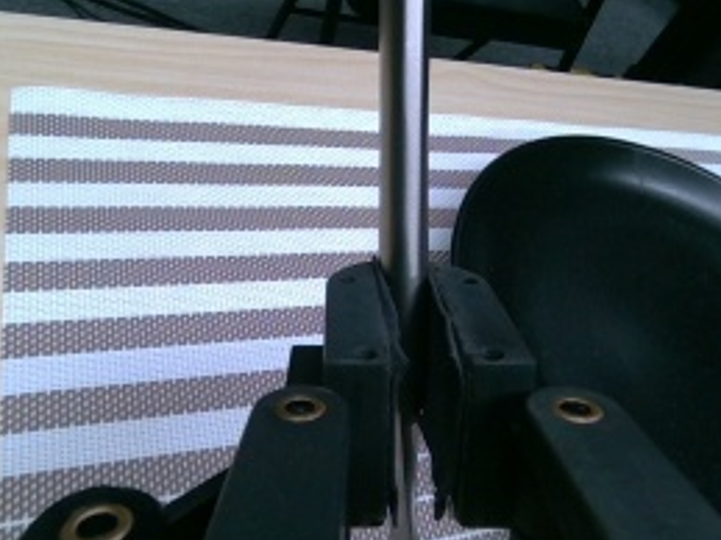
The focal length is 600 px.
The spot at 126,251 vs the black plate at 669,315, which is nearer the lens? spot at 126,251
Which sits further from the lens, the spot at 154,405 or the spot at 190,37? spot at 190,37
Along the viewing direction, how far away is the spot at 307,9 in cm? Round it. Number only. 130
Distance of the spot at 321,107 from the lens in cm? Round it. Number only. 27
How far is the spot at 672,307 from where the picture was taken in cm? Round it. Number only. 25
